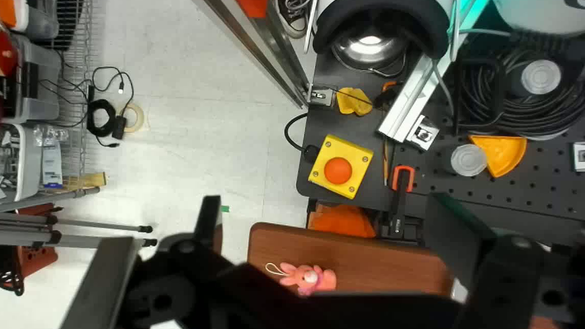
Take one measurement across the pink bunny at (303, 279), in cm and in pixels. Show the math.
Physical span ≈ 8.6 cm
Endpoints: (282, 278), (336, 282)
Span in pixels = sqrt((336 - 282)^2 + (282 - 278)^2) = 54 px
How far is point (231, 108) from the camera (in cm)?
138.6
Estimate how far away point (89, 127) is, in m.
1.507
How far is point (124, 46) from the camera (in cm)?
148.2
